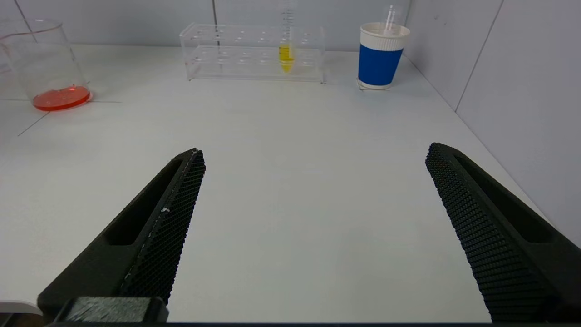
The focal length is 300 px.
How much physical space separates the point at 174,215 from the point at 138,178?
0.834 feet

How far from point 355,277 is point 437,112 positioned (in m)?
0.33

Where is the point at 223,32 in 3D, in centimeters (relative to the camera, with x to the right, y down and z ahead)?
(-15.0, -29.1, 63.3)

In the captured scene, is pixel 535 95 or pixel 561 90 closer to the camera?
pixel 561 90

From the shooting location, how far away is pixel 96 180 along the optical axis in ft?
1.01

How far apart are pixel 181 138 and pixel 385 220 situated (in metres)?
0.26

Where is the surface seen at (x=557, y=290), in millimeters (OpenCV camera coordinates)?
(56, 26, 62)

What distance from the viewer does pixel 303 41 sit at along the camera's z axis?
647mm

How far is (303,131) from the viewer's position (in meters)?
0.39

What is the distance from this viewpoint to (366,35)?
44.9 cm

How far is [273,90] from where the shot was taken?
484 millimetres

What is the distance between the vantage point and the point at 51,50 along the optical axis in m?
0.38

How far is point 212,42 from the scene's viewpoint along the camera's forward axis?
648 millimetres

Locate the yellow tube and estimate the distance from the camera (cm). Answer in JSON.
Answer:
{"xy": [285, 50], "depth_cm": 49.0}

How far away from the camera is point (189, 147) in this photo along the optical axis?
1.164 ft

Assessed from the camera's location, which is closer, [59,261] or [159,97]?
[59,261]

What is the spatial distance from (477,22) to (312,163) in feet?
0.99

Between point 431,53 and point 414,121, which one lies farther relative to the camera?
point 431,53
